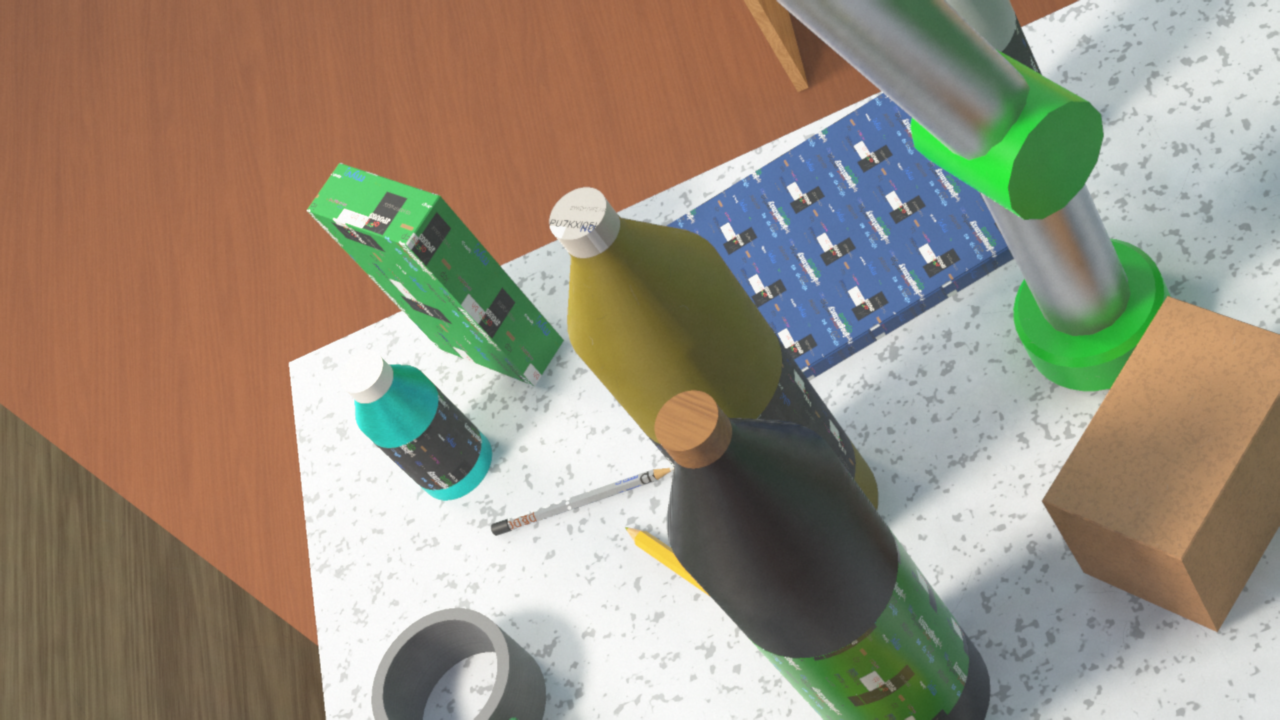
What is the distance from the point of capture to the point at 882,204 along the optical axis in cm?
131.6

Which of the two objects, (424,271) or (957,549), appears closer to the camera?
(957,549)

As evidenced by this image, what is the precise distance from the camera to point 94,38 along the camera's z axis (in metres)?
3.216

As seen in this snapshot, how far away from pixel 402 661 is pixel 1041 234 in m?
0.456

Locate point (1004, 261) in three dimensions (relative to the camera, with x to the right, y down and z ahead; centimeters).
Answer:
(22.0, -5.9, 126.7)

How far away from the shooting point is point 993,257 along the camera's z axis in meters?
1.261

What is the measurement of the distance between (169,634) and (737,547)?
75.4 cm

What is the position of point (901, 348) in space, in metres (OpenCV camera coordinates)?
(0.158, -0.007, 1.269)

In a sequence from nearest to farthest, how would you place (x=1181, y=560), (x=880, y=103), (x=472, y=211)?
(x=1181, y=560) → (x=880, y=103) → (x=472, y=211)

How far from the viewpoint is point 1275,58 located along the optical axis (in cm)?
126.3

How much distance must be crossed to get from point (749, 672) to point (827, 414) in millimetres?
157

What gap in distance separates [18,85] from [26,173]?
19.8 centimetres

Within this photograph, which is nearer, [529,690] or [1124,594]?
[1124,594]

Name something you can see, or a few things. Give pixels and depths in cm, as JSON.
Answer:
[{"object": "box", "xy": [1179, 466], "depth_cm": 105.2}]

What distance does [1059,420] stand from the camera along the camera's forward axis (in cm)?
119.7

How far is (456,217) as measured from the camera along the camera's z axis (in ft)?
4.179

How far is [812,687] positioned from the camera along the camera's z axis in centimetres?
104.0

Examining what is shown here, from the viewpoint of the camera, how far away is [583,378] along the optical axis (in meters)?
1.362
